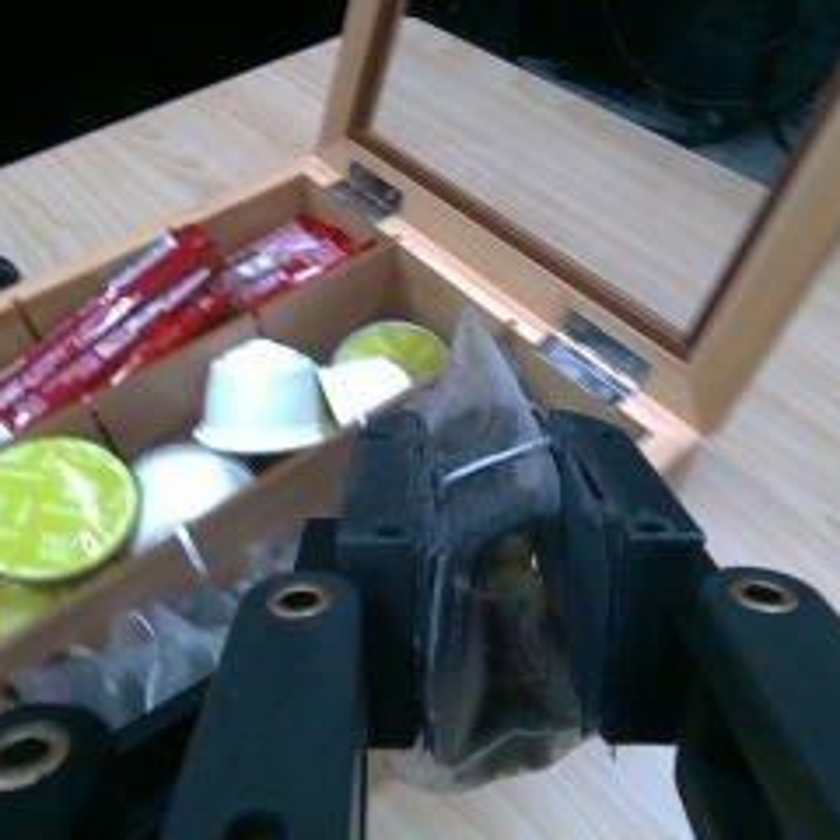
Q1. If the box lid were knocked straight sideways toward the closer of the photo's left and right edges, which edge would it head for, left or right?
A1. Right.

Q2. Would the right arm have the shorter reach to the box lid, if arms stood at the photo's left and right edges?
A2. Yes.

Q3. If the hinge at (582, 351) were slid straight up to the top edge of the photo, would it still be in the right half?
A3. Yes.

